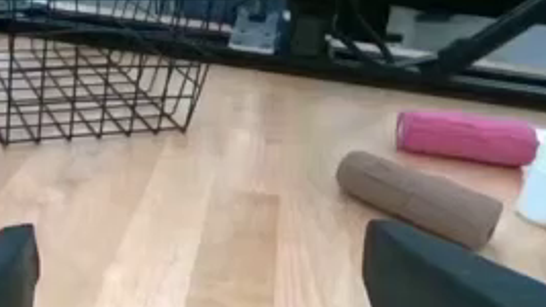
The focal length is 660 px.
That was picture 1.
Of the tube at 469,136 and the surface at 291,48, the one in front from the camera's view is the tube at 469,136.
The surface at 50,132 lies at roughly 516 mm from the camera.
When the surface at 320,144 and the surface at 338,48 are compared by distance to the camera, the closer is the surface at 320,144.
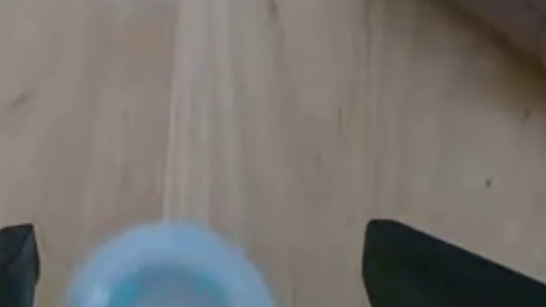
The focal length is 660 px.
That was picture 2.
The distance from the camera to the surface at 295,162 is 155 mm.
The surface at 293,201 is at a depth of 153 mm.
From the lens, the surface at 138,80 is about 152 mm away.
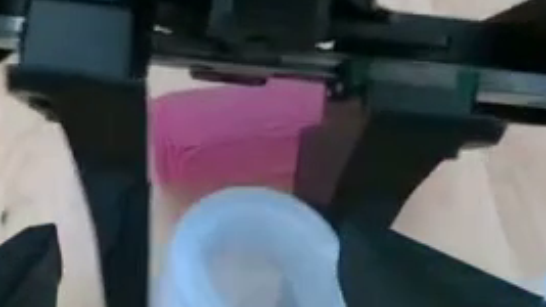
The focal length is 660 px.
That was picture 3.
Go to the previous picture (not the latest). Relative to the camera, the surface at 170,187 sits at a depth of 150 mm.
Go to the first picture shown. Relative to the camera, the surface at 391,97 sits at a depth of 714 mm.
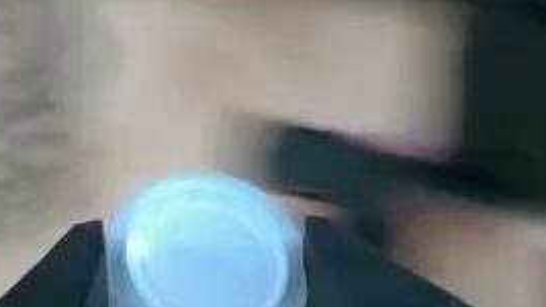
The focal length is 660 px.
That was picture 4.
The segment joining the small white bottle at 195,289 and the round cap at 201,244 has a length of 8 mm.
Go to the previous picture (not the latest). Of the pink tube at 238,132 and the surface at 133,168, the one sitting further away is the pink tube at 238,132.
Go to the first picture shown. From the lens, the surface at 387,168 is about 490 mm away.
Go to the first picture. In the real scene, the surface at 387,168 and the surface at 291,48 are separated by 282 mm, point to point.
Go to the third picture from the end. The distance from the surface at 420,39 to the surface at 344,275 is 58 mm.
